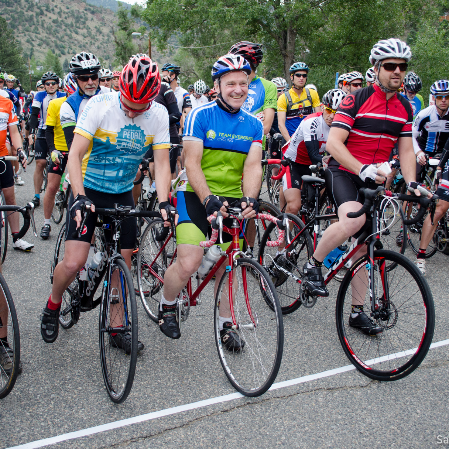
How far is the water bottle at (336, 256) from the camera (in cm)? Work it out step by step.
Edges: (346, 244), (325, 266)
True size ~ 28.3 cm
Size in the image = sqrt((346 - 325)**2 + (266 - 244)**2) = 30 px
Focal length ~ 430 px
Depth = focal length * true size / size in the image = 430 * 28.3 / 30 = 405.6 cm
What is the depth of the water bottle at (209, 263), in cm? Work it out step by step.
Edges: (220, 245), (198, 274)
True size ~ 27.8 cm
Size in the image = sqrt((220 - 198)**2 + (274 - 245)**2) = 36 px
Depth = focal length * true size / size in the image = 430 * 27.8 / 36 = 332.1 cm
